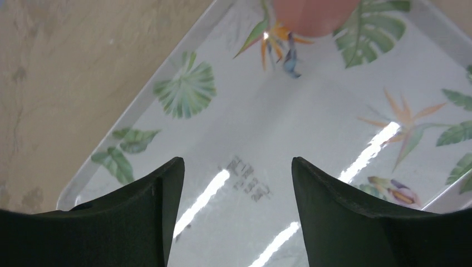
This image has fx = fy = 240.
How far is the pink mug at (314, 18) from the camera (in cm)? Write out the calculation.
Physical size ~ 6.7 cm
Edges: (277, 18), (348, 18)
Size in the image = 348 - 277 = 71 px
Distance = focal length * physical size / size in the image = 240 * 6.7 / 71 = 22.6 cm
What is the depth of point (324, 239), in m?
0.092
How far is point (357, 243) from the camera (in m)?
0.066
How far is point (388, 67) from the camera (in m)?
0.230
